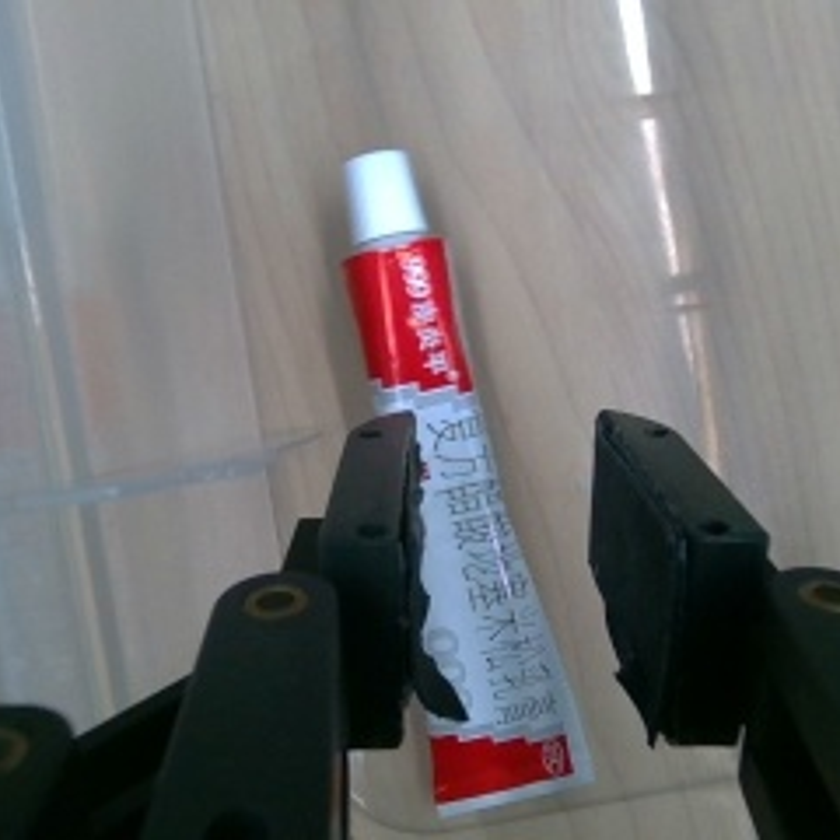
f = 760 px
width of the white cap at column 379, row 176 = 1.2 cm
